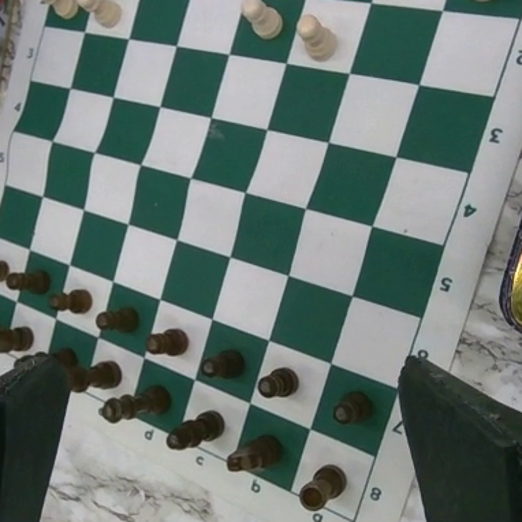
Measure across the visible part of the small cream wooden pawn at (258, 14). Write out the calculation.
True size ~ 2.6 cm
Opposite edges: (244, 0), (278, 34)
Size in the image = sqrt((278 - 244)**2 + (34 - 0)**2) = 48 px
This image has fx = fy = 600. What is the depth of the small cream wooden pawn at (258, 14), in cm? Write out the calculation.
Depth = focal length * true size / size in the image = 600 * 2.6 / 48 = 32.5 cm
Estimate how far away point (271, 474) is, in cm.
32.6
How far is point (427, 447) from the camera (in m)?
0.127
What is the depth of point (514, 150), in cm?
27.5
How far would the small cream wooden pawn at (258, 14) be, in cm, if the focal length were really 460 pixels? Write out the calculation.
Depth = focal length * true size / size in the image = 460 * 2.6 / 48 = 24.9 cm
